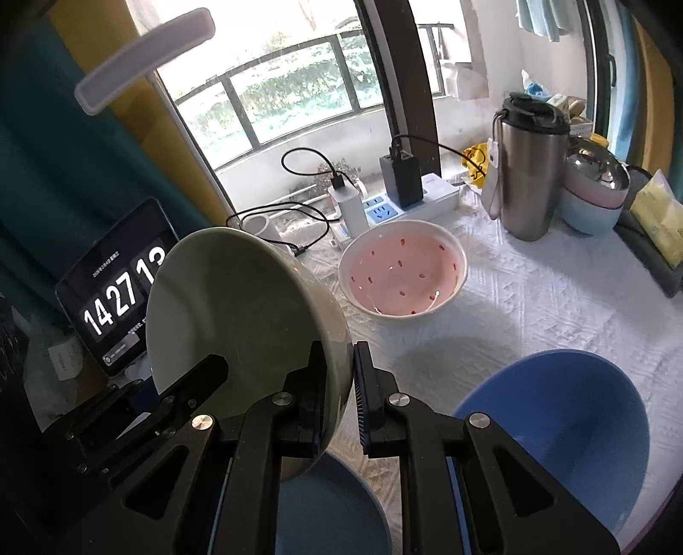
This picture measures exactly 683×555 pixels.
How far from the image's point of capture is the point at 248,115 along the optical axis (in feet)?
4.679

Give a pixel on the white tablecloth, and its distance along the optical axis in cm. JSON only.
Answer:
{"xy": [533, 308], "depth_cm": 21.3}

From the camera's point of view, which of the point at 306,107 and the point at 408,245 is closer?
the point at 408,245

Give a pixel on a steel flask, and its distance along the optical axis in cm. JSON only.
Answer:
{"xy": [529, 167], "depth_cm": 19.4}

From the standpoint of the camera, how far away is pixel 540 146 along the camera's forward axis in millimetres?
170

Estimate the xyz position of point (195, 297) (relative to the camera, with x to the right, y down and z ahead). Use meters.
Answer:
(-0.081, 0.010, 0.134)

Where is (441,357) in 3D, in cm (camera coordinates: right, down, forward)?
(9.4, 7.1, 21.8)

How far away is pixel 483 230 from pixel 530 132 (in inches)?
5.96

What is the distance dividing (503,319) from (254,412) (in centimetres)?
24.0

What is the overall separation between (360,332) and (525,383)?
167mm

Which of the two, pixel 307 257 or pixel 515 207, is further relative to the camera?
pixel 307 257

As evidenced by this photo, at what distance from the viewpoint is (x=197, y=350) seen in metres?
0.139

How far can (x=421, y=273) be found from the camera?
276 mm

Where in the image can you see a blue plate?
(337, 508)

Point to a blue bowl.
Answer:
[567,422]

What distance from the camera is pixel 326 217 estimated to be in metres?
0.366

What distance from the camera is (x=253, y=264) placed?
0.429 feet

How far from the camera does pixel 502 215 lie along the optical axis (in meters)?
0.280

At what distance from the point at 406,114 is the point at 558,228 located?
0.306m

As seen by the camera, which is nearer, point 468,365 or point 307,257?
point 468,365

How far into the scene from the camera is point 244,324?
0.494 feet
